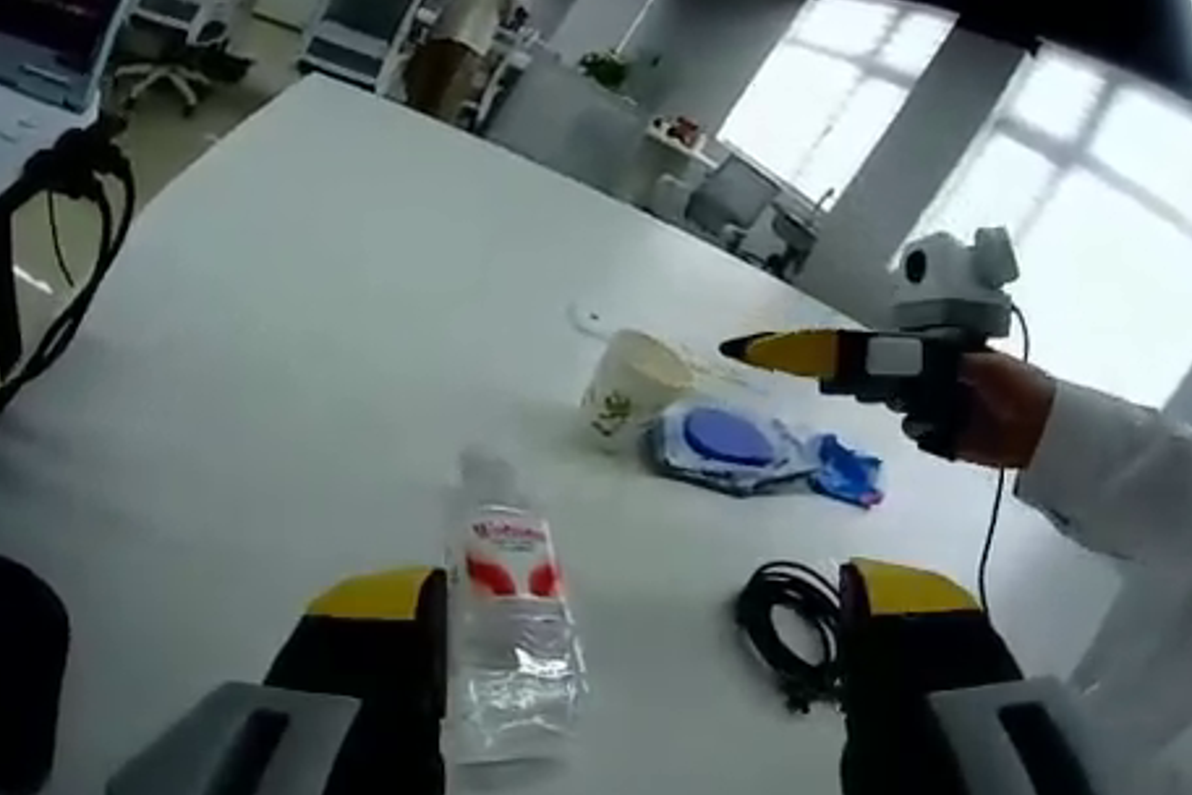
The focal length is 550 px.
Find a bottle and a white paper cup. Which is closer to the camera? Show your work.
Bottle: at (518, 676), depth ≈ 19.6 cm
White paper cup: at (641, 375), depth ≈ 39.8 cm
Depths: 19.6 < 39.8
Closer to the camera: bottle
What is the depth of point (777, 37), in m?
4.365
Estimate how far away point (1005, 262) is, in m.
0.297
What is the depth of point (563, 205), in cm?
93.3
